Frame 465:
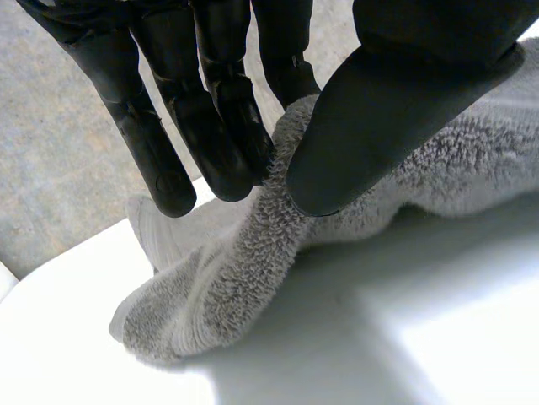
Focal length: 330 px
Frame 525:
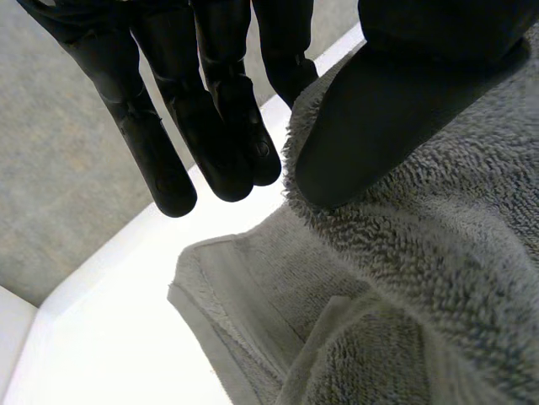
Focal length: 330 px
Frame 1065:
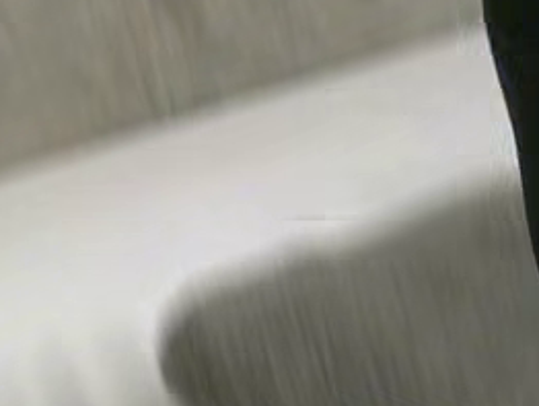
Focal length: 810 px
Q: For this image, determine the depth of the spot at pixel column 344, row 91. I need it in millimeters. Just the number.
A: 691
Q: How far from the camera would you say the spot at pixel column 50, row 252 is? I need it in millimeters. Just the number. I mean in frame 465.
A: 624
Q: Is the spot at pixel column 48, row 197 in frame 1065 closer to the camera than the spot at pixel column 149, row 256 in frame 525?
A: no
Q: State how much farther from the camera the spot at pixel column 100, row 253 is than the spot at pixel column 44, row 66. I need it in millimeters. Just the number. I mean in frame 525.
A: 90
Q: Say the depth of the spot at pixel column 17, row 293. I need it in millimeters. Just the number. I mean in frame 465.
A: 535
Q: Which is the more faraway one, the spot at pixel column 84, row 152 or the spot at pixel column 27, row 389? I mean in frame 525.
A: spot at pixel column 84, row 152
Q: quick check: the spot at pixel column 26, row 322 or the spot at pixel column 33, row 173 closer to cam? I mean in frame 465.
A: spot at pixel column 26, row 322
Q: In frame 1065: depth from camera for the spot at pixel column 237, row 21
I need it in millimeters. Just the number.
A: 696
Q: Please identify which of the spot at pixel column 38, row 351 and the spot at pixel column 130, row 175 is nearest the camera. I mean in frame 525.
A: spot at pixel column 38, row 351
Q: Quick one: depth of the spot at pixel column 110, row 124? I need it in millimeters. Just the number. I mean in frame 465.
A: 601
